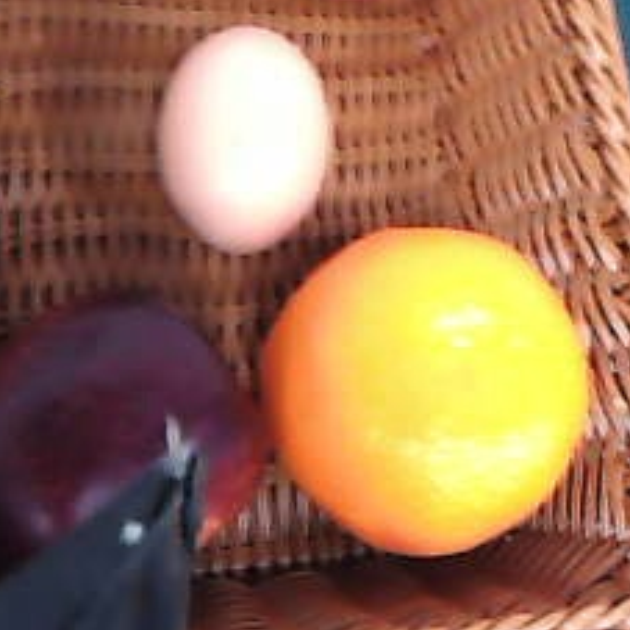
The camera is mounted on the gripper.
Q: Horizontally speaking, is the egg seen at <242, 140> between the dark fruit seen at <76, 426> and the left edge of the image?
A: No.
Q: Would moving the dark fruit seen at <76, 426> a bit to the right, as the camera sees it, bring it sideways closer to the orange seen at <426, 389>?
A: Yes.
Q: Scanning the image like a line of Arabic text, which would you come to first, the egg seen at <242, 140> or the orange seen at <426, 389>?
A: The orange.
